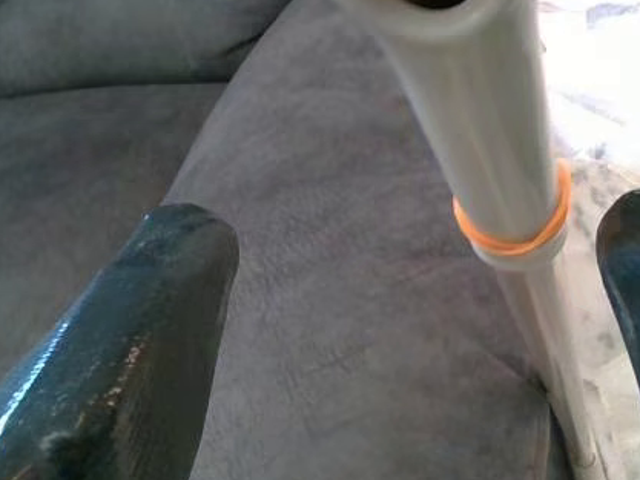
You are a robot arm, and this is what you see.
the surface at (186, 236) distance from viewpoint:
4 inches
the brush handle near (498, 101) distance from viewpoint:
3 inches
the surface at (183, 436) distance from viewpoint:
3 inches
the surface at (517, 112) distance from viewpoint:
3 inches
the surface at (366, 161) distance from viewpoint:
14 inches
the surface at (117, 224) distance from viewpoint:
22 inches
